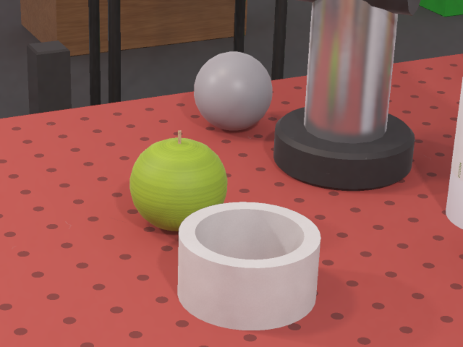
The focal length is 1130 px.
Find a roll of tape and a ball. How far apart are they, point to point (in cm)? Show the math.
Roll of tape: at (248, 281), depth ≈ 74.6 cm
Ball: at (233, 91), depth ≈ 103.6 cm
Offset across the image ≈ 14.7 cm
Depth offset = 103.6 − 74.6 = 29.0 cm
Total distance = √(offset across the image² + depth offset²) = √(14.7² + 29.0²) = 32.5 cm
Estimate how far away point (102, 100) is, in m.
3.095
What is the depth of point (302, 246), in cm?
77.1
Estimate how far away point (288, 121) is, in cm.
101.5
